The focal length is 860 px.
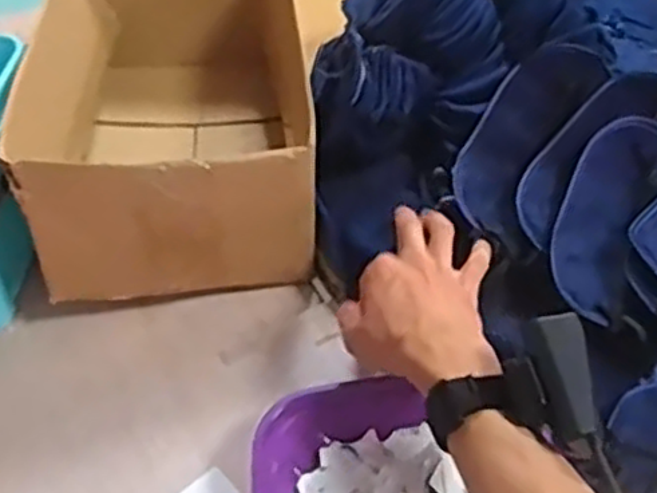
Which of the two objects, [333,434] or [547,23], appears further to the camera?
[547,23]

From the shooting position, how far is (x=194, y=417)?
0.622 meters

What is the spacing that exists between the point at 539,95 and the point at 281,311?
263mm

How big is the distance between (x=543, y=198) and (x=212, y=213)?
244mm

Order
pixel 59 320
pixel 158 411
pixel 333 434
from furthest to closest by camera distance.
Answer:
1. pixel 59 320
2. pixel 158 411
3. pixel 333 434

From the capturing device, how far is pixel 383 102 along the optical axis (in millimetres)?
668

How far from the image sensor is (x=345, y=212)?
684mm

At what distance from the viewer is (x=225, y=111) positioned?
0.896 m

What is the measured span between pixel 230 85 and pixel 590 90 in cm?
39.5

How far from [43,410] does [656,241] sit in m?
0.452

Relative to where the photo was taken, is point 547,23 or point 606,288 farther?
point 547,23

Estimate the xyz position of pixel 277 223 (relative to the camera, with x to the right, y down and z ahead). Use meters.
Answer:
(-0.034, -0.019, 0.654)

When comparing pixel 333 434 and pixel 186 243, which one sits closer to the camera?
pixel 333 434

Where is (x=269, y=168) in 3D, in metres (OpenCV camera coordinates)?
(-0.038, -0.056, 0.607)

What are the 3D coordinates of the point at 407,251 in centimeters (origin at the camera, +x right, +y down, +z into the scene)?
(5.6, 0.2, 58.4)

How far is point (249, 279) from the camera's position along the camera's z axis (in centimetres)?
69.2

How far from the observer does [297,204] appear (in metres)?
0.647

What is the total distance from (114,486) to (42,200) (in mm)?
197

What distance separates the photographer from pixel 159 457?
23.81 inches

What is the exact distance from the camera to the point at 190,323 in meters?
0.688

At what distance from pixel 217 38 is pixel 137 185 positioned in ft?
1.087

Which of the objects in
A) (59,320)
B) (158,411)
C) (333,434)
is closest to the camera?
(333,434)

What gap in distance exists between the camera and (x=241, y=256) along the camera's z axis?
67.3 centimetres
